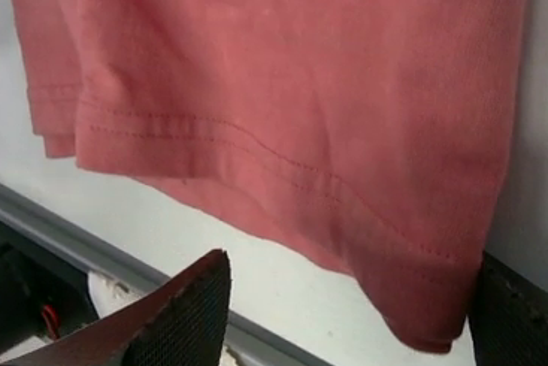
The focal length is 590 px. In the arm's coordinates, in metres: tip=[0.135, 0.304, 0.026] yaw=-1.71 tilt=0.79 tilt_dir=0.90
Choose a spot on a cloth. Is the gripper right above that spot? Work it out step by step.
Cloth: pixel (271, 8)
Where the gripper would land: (348, 253)
Error right in the picture ~ -0.034 m
Error up in the picture ~ 0.055 m
Picture right, in the arm's axes = (cos(yaw), sin(yaw)) = (cos(-1.71), sin(-1.71)) = (-0.139, -0.990)
Picture up, in the arm's axes = (-sin(yaw), cos(yaw)) = (0.990, -0.139)
Move = error right * picture right + error up * picture up = -0.034 * (-0.139, -0.990) + 0.055 * (0.990, -0.139) = (0.059, 0.026) m
Target = tip + move = (0.135, 0.304) + (0.059, 0.026) = (0.194, 0.330) m
Length of the move = sqrt(0.059**2 + 0.026**2) = 0.064 m
Lined up (within 0.02 m)? 0.064 >= 0.02, so no
